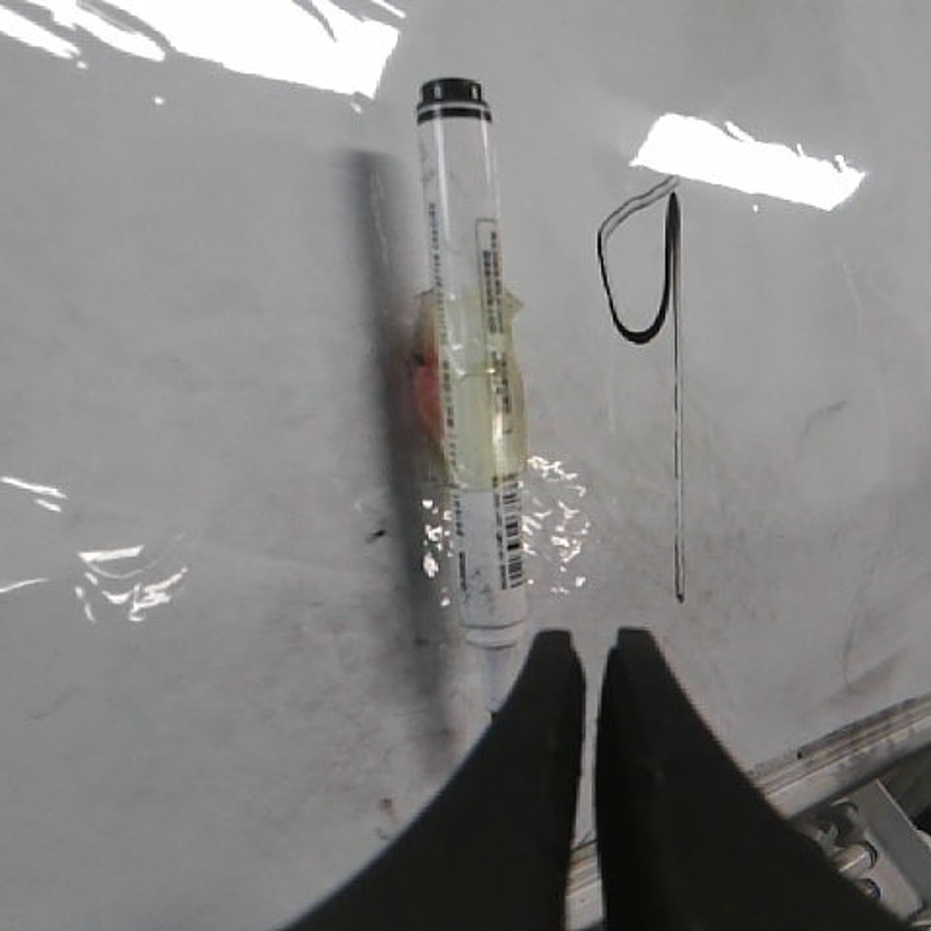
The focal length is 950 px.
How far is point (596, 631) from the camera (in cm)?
24.9
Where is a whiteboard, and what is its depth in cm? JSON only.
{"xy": [229, 683], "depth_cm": 17.8}
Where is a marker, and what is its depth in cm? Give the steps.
Location: (478, 373)
Opposite edges: (439, 395), (520, 389)
Size in pixels = √((520 − 439)² + (395 − 389)²) = 81 px
True size ≈ 1.7 cm
Distance = focal length × true size / size in pixels = 950 × 1.7 / 81 = 19.9 cm
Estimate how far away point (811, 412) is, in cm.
33.5
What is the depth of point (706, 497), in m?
0.287
